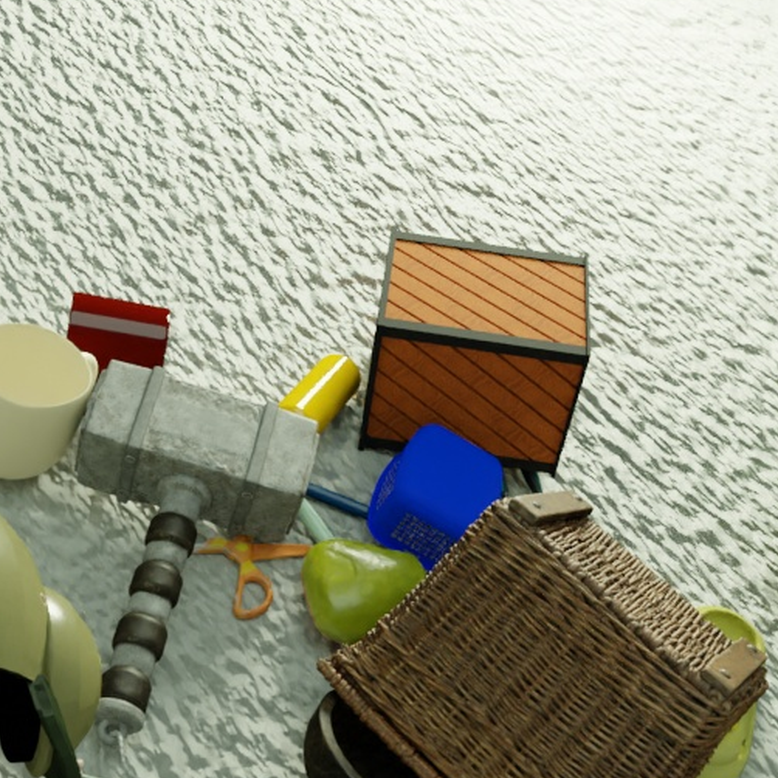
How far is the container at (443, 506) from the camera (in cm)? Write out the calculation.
Edges: (472, 443), (382, 546)
Physical size ≈ 11.3 cm
Size in the image = √((472 − 382)² + (546 − 443)²) = 137 px
Focal length ≈ 1420 px
Depth = focal length × physical size / size in the image = 1420 × 11.3 / 137 = 117.1 cm
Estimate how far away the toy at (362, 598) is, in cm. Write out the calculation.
Edges: (301, 575), (425, 575)
Physical size ≈ 9.5 cm
Size in the image = 425 − 301 = 124 px
Depth = focal length × physical size / size in the image = 1420 × 9.5 / 124 = 108.8 cm
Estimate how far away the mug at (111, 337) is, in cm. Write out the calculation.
Edges: (66, 331), (168, 331)
Physical size ≈ 8.6 cm
Size in the image = 168 − 66 = 102 px
Depth = focal length × physical size / size in the image = 1420 × 8.6 / 102 = 119.7 cm
